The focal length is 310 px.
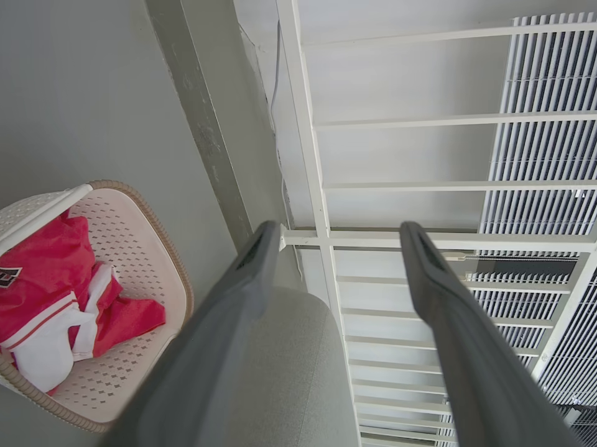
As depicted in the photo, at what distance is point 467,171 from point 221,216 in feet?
2.706

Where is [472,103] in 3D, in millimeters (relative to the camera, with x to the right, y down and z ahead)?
(537, -372, 877)

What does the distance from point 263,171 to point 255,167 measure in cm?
5.5

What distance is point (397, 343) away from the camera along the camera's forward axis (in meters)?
1.269

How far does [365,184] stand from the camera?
895 millimetres

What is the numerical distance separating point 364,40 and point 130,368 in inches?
30.03

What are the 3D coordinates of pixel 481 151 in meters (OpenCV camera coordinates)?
(0.607, -0.239, 0.944)

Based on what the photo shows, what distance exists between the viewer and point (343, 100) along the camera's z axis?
975 mm

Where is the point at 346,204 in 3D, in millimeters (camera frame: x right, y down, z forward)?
(187, -74, 1167)

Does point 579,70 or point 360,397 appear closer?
point 579,70

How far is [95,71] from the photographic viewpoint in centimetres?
50.5

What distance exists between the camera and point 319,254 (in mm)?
1313

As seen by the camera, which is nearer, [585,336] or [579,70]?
[579,70]

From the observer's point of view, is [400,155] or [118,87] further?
[400,155]

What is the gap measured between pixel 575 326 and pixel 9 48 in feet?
5.647

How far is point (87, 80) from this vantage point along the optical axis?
0.494 metres

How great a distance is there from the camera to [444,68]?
84.2 centimetres

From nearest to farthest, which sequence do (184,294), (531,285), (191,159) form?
(184,294) < (191,159) < (531,285)

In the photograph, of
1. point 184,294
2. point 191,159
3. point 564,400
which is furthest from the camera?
point 564,400

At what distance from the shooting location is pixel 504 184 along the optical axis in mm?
764

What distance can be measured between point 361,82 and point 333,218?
20.32 inches

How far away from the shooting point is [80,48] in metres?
0.478

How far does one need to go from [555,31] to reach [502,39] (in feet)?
0.596
